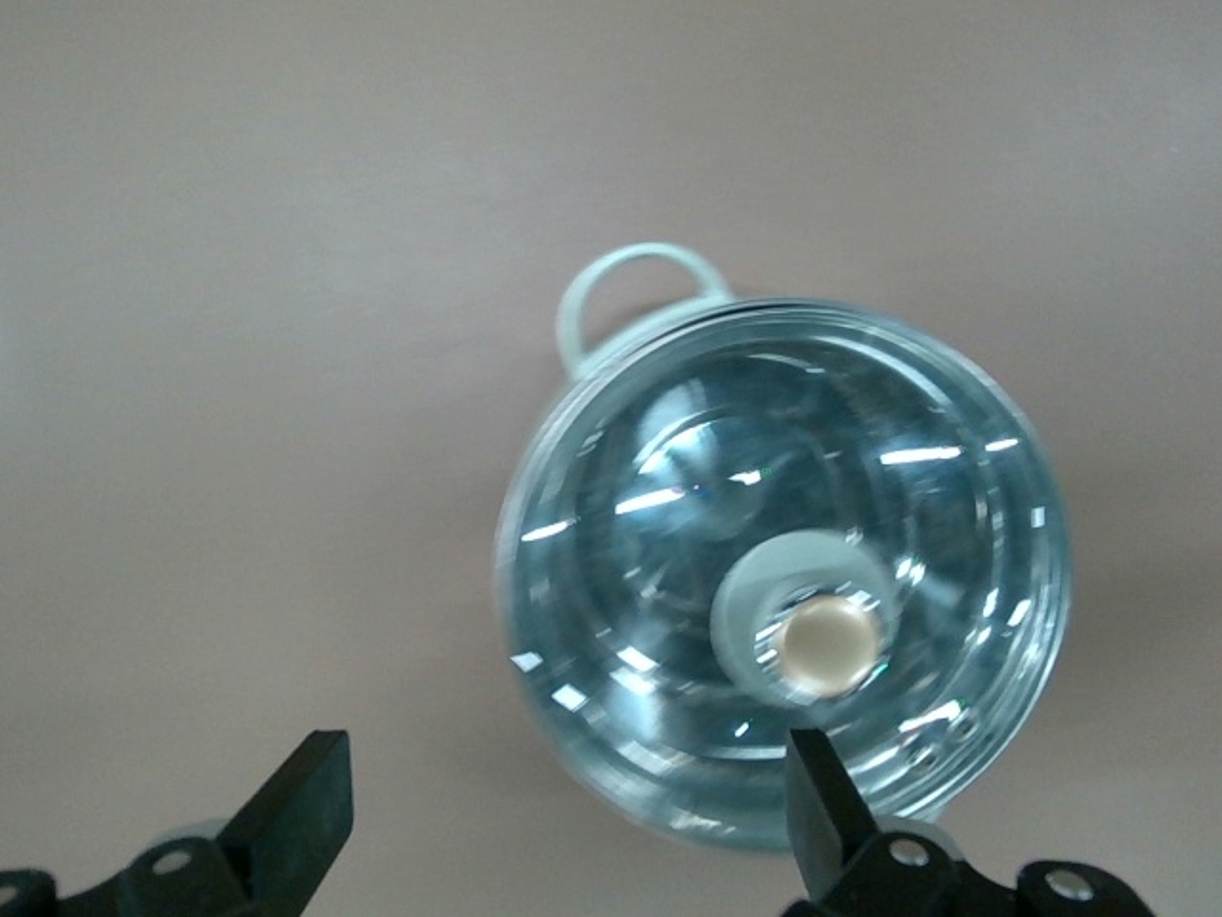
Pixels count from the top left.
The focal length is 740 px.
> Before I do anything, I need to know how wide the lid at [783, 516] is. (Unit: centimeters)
25.5 centimeters
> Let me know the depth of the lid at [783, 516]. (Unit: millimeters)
402 millimeters
